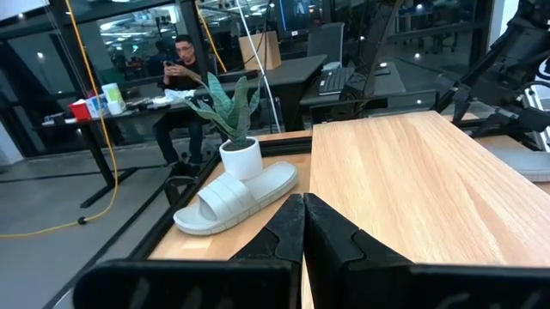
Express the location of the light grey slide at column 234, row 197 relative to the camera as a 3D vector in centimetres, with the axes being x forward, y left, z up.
(50.3, 7.8, -7.3)
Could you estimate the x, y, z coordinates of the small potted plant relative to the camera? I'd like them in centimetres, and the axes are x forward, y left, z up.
(60.4, 9.8, 10.0)
